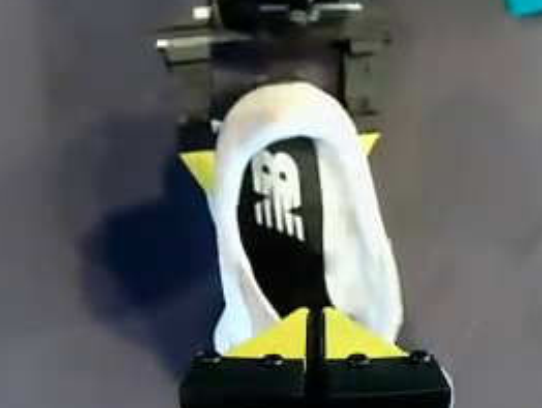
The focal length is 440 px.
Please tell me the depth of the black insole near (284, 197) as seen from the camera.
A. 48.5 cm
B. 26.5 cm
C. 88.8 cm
B
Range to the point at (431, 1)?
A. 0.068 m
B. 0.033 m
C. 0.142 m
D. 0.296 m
D
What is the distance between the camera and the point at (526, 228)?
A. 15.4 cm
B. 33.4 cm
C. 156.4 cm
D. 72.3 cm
B
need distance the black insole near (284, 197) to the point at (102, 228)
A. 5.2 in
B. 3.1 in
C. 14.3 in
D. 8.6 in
A
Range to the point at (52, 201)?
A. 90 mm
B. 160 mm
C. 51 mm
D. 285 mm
D
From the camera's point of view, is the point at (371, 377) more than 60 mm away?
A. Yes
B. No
A
